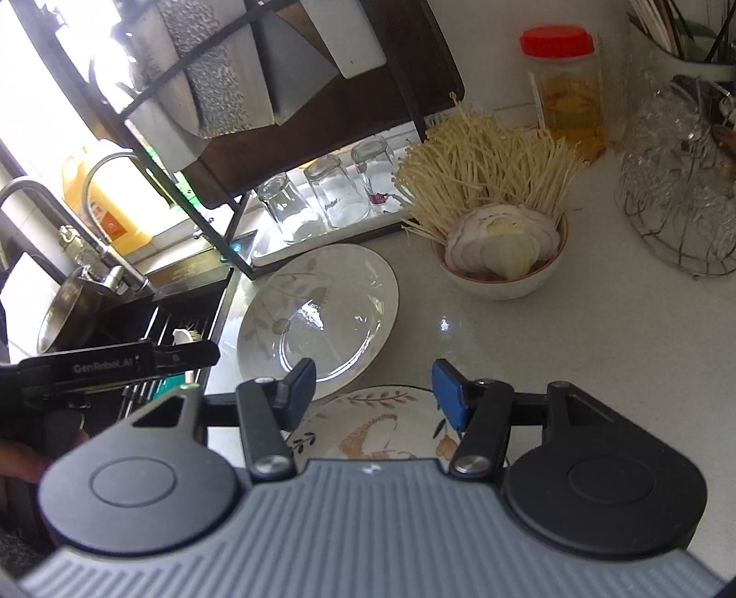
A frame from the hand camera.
Under 20 centimetres from the camera, pixel (494,146)? Answer yes or no. no
How far into the scene is pixel (310,218), counting from the camera? Round it. Tell me briefly. The depth is 46 centimetres.
Where in the image can you see the red-lidded jar? (566,88)
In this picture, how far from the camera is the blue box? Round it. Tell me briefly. There isn't a blue box in this view.
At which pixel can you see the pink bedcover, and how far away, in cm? I don't see any pink bedcover in this image.
For this image, determine the depth of the white bowl. Round it. Tell me briefly. About 24 centimetres.
